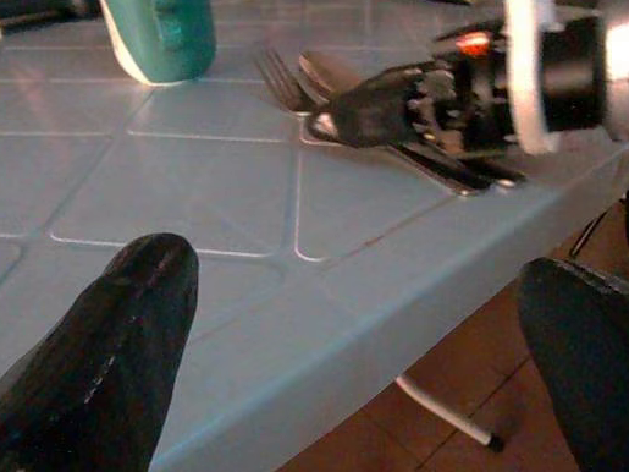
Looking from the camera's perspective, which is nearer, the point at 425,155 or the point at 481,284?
the point at 481,284

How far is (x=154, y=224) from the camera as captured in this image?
0.22 m

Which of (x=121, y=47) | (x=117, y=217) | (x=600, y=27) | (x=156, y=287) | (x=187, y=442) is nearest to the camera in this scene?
(x=156, y=287)

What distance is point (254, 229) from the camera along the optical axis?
0.21 meters

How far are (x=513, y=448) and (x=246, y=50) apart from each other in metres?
0.81

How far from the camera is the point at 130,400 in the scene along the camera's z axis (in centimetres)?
6.9

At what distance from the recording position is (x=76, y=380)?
61 millimetres

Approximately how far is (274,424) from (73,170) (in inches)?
7.26

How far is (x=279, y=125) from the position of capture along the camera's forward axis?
0.30 meters

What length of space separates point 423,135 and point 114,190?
15.2 centimetres

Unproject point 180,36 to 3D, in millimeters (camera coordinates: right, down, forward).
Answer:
(-94, -141, 351)

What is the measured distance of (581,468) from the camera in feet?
0.26

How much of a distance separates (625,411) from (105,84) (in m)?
0.40

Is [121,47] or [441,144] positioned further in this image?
[121,47]

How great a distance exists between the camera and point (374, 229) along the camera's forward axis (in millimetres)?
210

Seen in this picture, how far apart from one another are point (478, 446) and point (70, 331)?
94.9cm

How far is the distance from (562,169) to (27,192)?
26.6 cm

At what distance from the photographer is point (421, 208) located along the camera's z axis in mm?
222

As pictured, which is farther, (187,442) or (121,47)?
(121,47)

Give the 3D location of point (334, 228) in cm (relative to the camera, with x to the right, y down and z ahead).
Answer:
(0.9, -0.3, 21.2)

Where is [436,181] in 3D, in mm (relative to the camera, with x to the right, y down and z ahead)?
(59, -26, 240)

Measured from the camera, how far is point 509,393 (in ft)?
3.12

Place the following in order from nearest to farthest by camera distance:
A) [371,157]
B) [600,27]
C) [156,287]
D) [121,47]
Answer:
[156,287]
[600,27]
[371,157]
[121,47]
